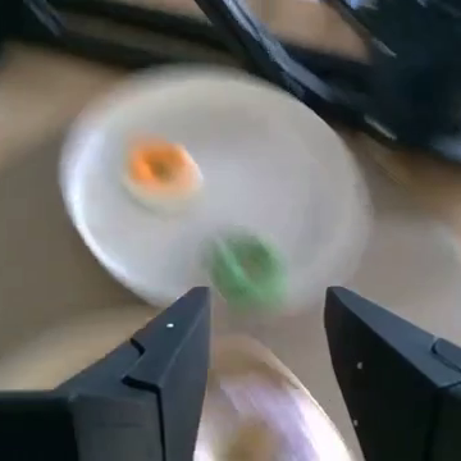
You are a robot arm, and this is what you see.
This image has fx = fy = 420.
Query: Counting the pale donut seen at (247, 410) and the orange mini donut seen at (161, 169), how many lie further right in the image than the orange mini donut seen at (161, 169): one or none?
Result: One.
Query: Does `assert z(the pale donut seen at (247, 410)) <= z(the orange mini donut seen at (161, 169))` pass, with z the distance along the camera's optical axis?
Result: Yes.
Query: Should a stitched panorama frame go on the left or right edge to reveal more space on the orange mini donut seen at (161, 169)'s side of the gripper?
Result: Left.
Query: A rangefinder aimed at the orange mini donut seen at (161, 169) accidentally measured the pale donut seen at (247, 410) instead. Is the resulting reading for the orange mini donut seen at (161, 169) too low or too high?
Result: Too low.
